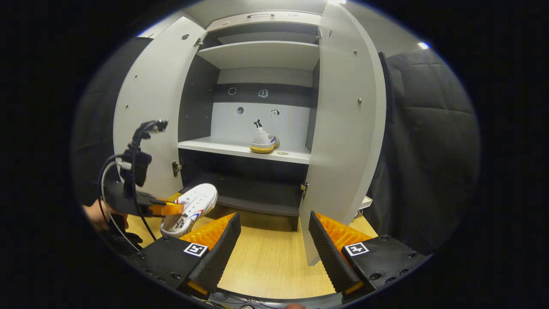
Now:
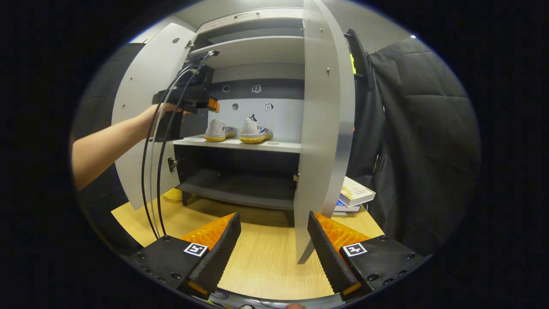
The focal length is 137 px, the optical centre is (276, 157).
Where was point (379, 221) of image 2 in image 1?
[374, 226]
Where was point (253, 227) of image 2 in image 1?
[258, 232]
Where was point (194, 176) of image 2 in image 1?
[197, 179]
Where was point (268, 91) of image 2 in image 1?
[275, 97]
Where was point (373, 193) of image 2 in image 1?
[370, 200]
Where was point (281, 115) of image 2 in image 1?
[286, 122]
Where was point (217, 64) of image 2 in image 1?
[224, 64]
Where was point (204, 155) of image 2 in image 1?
[208, 159]
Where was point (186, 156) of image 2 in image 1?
[189, 160]
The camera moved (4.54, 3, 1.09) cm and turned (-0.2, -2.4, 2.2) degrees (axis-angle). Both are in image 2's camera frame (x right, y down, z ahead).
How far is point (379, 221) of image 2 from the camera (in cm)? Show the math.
In image 1: (374, 226)
Lens distortion: too large to triangulate
Estimated depth ≈ 67.0 cm
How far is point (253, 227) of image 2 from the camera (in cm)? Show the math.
In image 1: (258, 232)
Lens distortion: too large to triangulate
Estimated depth ≈ 43.0 cm
